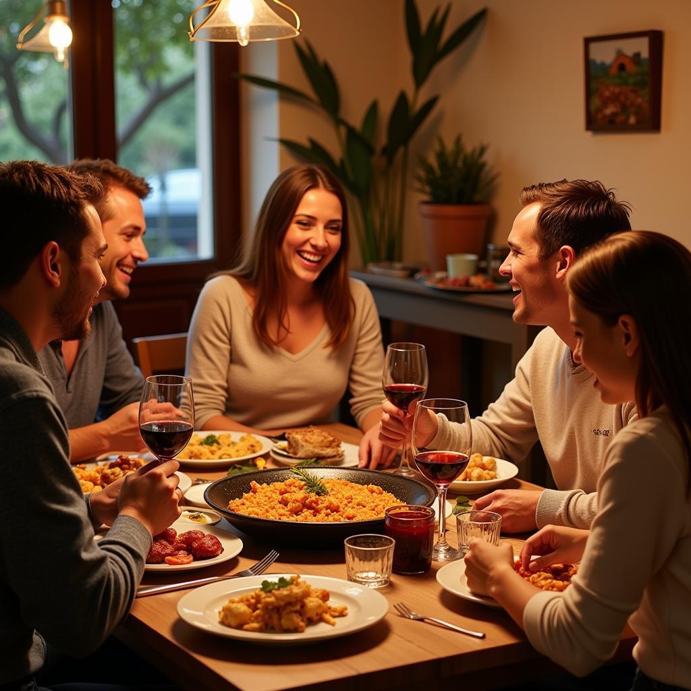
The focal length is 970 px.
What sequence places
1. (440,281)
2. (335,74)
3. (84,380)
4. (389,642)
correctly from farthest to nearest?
(335,74) > (440,281) > (84,380) > (389,642)

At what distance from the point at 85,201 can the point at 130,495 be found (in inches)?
18.8

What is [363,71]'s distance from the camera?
4.64 meters

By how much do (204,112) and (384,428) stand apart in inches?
117

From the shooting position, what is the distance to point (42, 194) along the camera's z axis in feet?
4.72

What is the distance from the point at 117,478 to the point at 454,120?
2.91 metres

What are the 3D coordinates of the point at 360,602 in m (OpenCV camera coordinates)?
(0.02, 0.38, 1.44)

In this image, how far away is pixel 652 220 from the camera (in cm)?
352

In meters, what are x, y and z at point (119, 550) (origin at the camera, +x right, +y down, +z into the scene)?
(-0.34, 0.31, 1.44)

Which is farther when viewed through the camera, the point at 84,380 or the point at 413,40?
the point at 413,40

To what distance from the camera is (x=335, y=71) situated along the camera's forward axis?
14.9 feet

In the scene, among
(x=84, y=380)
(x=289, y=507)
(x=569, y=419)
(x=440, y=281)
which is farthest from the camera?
(x=440, y=281)

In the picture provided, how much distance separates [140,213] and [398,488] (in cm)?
128

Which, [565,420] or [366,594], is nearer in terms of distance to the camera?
[366,594]

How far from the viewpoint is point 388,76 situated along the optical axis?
4727 millimetres

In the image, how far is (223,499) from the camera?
182 cm

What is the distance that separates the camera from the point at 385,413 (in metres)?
2.09

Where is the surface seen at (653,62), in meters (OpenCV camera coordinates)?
(1.08, -0.99, 3.39)

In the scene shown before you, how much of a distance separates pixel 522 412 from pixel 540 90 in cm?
210

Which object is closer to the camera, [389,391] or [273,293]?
[389,391]

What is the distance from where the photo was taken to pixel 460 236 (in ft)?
13.3

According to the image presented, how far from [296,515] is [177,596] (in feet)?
0.96

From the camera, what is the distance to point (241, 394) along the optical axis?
2.84m
